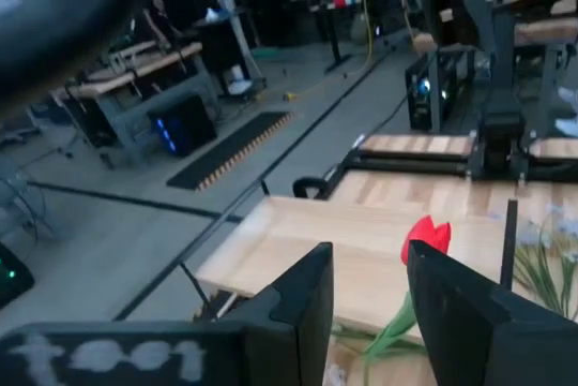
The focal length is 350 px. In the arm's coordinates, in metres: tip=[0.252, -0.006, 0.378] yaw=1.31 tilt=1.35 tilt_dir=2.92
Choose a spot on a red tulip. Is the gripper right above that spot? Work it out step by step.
Red tulip: at (436, 236)
Where the gripper would land: below the picture
Offset right in the picture ≈ 0.047 m
Offset up in the picture ≈ 0.127 m
Picture right, in the arm's axes = (cos(yaw), sin(yaw)) = (cos(1.31), sin(1.31)) = (0.258, 0.966)
Picture up, in the arm's axes = (-sin(yaw), cos(yaw)) = (-0.966, 0.258)
Move = offset right × picture right + offset up × picture up = 0.047 × (0.258, 0.966) + 0.127 × (-0.966, 0.258) = (-0.111, 0.078) m
New position = tip + move = (0.252, -0.006) + (-0.111, 0.078) = (0.141, 0.072) m
Length of the move = √((-0.111)² + 0.078²) = 0.136 m
Lined up (within 0.02 m)? 0.136 ≥ 0.02, so no
